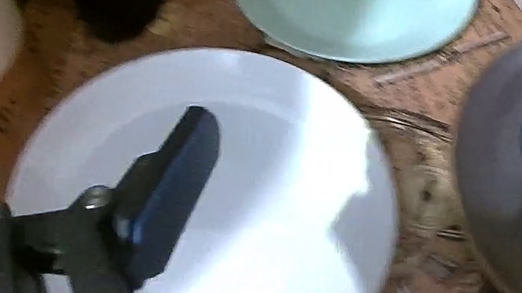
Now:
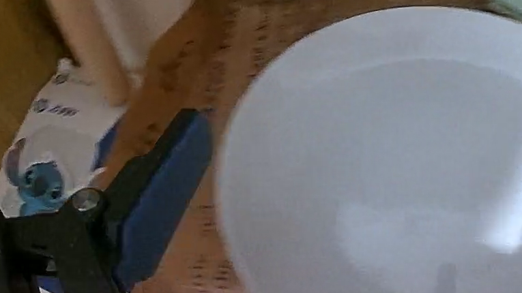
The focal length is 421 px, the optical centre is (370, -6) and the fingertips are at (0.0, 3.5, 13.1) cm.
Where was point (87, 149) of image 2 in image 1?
out of view
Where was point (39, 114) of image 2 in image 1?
out of view
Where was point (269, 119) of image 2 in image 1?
[49, 164]
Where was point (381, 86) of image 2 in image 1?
[145, 127]
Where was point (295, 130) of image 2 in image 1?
[69, 167]
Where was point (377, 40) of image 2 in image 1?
[144, 85]
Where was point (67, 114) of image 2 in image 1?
out of view
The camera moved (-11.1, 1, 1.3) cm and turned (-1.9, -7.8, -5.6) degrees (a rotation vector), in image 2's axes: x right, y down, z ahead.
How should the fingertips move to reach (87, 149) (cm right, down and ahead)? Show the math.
Match in image 1: out of view, so can't triangulate
Depth ≈ 15.5 cm
Right of the camera ≈ -13.4 cm
Down from the camera ≈ 7.3 cm
From the fingertips = (right, down, depth) - fingertips = (-13.4, 7.3, 15.5) - (0.0, 3.5, 13.1) = (-13.4, 3.8, 2.4) cm
Would the fingertips close on that exact spot? no
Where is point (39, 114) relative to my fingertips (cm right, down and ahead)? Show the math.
Match in image 1: out of view, so can't triangulate
Depth ≈ 16.4 cm
Right of the camera ≈ -17.5 cm
Down from the camera ≈ 6.4 cm
From the fingertips = (right, down, depth) - fingertips = (-17.5, 6.4, 16.4) - (0.0, 3.5, 13.1) = (-17.5, 2.9, 3.3) cm
Would the fingertips close on that exact spot? no
